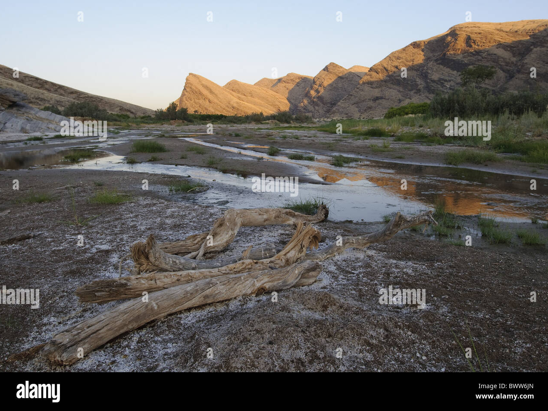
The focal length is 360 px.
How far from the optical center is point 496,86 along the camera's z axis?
54.6 metres

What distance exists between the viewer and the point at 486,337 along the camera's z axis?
8.71 ft

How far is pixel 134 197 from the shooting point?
24.2ft

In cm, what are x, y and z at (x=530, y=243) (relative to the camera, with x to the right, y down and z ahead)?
(346, 51, 481)

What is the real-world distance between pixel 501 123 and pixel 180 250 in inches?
701

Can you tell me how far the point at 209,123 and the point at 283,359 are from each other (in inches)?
1867

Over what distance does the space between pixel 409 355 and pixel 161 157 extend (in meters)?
13.8

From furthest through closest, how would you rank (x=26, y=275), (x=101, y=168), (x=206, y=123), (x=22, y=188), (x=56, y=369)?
(x=206, y=123)
(x=101, y=168)
(x=22, y=188)
(x=26, y=275)
(x=56, y=369)

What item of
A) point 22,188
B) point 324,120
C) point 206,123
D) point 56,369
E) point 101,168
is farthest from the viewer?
point 324,120

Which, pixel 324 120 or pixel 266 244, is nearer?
pixel 266 244

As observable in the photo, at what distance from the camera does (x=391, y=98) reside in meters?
73.6

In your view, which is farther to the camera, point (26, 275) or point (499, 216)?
point (499, 216)

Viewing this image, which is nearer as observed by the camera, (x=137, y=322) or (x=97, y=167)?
(x=137, y=322)

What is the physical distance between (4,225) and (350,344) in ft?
18.2

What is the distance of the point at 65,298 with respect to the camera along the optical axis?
3.25m

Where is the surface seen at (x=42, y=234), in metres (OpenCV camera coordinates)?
(-3.22, 0.40, 4.98)

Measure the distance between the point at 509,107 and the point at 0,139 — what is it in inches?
1180

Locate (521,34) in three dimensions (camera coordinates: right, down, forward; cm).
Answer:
(4424, -3058, 6374)

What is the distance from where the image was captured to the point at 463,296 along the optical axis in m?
3.31

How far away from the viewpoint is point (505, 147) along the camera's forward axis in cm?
1378

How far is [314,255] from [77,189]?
6.51m

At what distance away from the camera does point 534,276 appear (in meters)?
3.77

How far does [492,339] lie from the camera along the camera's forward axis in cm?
263
